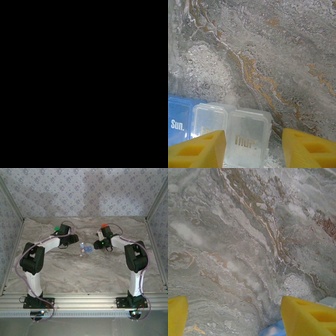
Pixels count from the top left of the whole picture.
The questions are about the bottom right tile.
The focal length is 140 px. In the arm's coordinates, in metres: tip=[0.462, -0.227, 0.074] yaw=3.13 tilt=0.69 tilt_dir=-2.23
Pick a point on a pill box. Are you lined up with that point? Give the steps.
Pill box: at (273, 331)
Where the gripper would land, going straight down: (211, 290)
Offset right in the image ≈ 0.075 m
Offset up in the image ≈ -0.052 m
Image right, in the arm's axes = (cos(yaw), sin(yaw)) = (cos(3.13), sin(3.13)) = (-1.000, 0.012)
Image up, in the arm's axes = (-sin(yaw), cos(yaw)) = (-0.012, -1.000)
Move = offset right · image right + offset up · image up = 0.075 · (-1.000, 0.012) + (-0.052) · (-0.012, -1.000) = (-0.074, 0.053) m
Target = tip + move = (0.462, -0.227) + (-0.074, 0.053) = (0.388, -0.174) m
Length of the move = √((-0.074)² + 0.053²) = 0.091 m
Lined up (within 0.02 m)? 0.091 ≥ 0.02, so no
